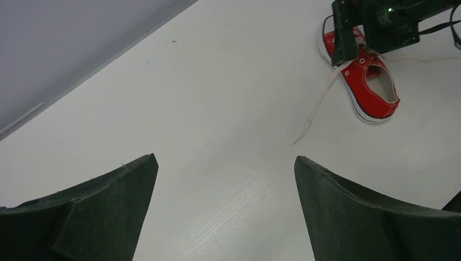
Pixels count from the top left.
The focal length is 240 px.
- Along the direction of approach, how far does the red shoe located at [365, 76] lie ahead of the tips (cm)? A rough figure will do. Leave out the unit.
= 27
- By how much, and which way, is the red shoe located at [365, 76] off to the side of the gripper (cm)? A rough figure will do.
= right: 24
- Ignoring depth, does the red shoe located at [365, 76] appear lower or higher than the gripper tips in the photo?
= higher
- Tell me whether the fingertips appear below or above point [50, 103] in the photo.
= below
